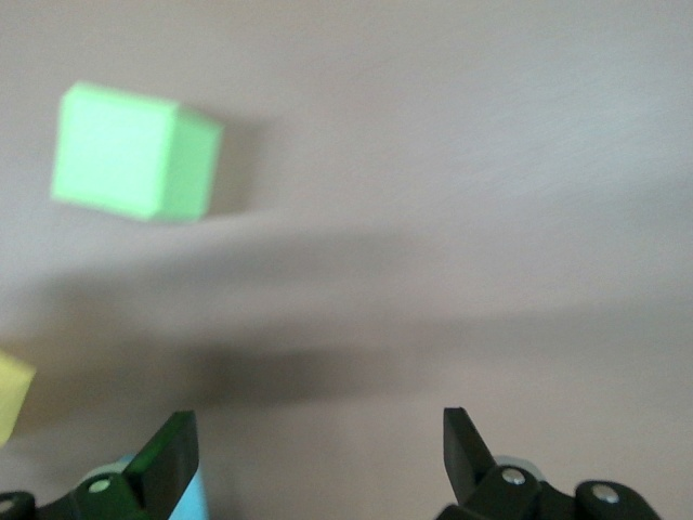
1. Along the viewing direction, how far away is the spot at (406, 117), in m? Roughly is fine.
0.26
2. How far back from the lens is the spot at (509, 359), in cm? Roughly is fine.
27
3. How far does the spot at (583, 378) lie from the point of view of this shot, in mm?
266
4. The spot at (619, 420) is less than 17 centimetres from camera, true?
no
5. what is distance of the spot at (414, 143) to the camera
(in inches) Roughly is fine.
10
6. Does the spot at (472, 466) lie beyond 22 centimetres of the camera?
no
